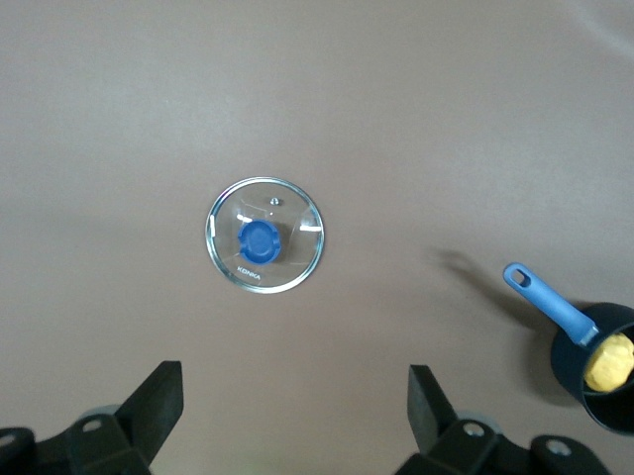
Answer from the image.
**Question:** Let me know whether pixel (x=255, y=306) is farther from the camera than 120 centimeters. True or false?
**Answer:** False.

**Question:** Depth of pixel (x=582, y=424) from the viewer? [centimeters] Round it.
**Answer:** Its depth is about 61 centimeters.

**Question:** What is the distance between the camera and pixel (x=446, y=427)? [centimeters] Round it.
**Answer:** Somewhere near 11 centimeters.

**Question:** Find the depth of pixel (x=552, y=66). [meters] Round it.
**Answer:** I'd say 0.52 meters.

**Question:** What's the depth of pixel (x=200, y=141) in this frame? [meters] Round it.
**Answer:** I'd estimate 0.54 meters.

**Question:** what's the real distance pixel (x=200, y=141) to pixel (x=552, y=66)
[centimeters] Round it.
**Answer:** It's about 50 centimeters.

